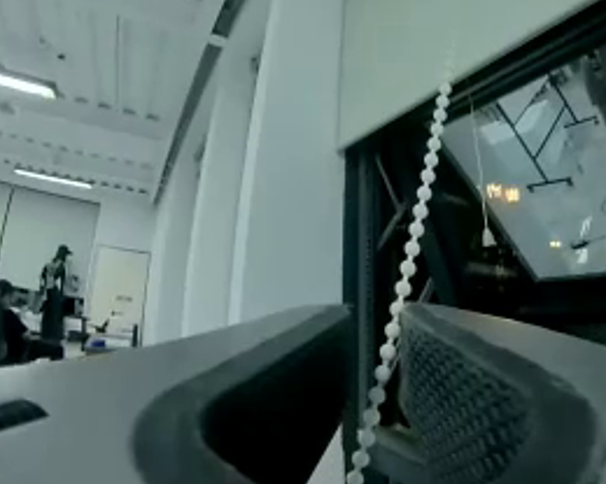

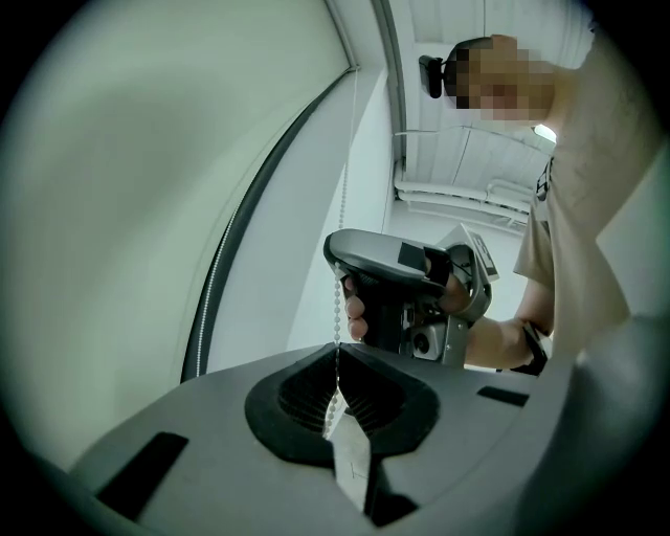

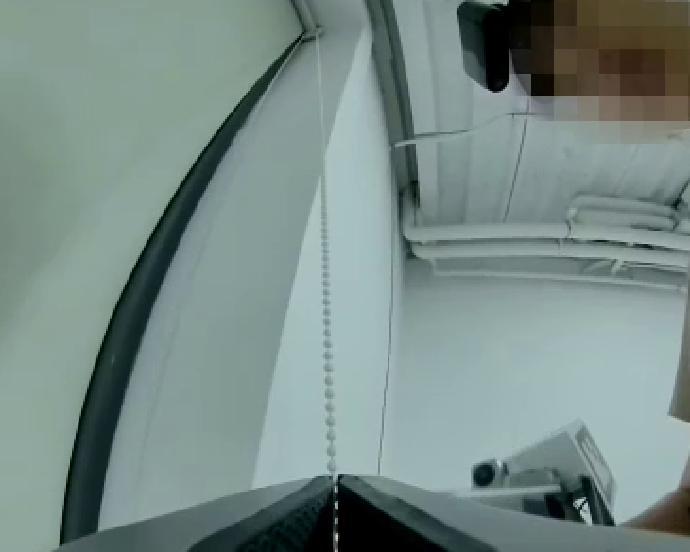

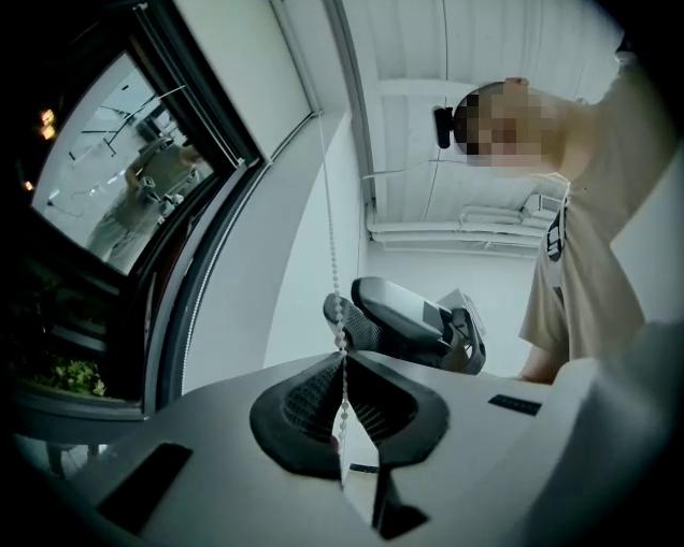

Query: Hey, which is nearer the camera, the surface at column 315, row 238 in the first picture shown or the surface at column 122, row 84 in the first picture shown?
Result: surface at column 315, row 238 in the first picture shown
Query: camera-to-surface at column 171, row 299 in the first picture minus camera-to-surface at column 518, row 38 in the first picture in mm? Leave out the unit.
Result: 2757
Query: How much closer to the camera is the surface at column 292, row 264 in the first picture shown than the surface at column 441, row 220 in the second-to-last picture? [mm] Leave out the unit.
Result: 1231
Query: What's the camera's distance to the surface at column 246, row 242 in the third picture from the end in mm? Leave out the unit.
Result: 378
